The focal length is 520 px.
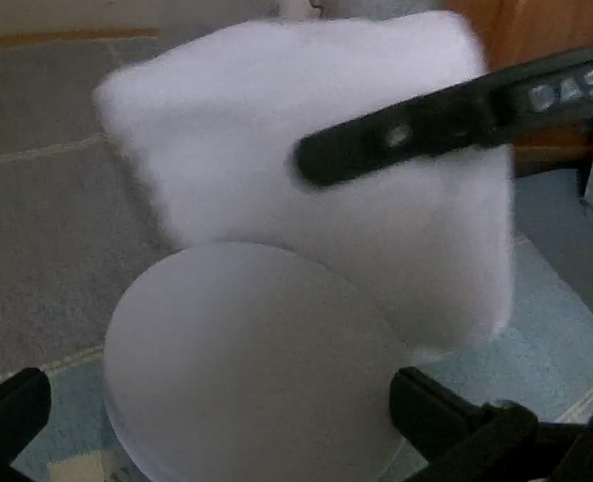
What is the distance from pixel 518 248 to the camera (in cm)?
40.4

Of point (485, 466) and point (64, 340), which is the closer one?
point (485, 466)

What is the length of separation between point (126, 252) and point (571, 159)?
2.403 ft

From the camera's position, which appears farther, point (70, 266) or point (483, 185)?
point (70, 266)

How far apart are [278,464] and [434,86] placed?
13.5cm

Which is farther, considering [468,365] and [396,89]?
[468,365]

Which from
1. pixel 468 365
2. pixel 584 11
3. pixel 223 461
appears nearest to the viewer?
pixel 223 461

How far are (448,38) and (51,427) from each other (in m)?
0.219

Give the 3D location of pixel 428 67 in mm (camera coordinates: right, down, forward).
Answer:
(49, -62, 178)

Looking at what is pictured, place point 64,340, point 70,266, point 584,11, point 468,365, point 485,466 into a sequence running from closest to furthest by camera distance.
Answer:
point 485,466, point 64,340, point 70,266, point 468,365, point 584,11

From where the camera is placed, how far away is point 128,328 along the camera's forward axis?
0.508 feet

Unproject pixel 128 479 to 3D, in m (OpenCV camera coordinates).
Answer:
(-0.063, 0.094, 0.182)

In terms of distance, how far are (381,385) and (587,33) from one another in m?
0.631

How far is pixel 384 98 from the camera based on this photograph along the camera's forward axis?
17.8cm

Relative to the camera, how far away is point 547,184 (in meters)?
0.744

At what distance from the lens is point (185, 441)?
133 millimetres

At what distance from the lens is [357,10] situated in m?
0.594

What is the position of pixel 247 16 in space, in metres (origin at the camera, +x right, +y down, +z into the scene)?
(-0.027, -0.141, 0.306)

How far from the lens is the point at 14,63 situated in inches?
14.46

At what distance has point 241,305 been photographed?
16.4 centimetres

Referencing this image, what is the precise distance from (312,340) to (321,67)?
9.5 cm

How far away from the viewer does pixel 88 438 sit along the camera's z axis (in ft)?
0.622
